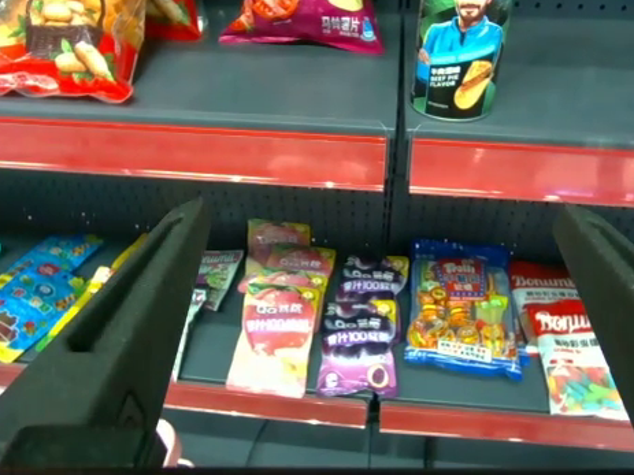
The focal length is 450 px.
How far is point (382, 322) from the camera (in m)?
0.670
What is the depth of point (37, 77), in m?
0.369
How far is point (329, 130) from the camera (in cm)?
33.3
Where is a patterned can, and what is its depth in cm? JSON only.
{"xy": [466, 7], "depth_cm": 29.5}
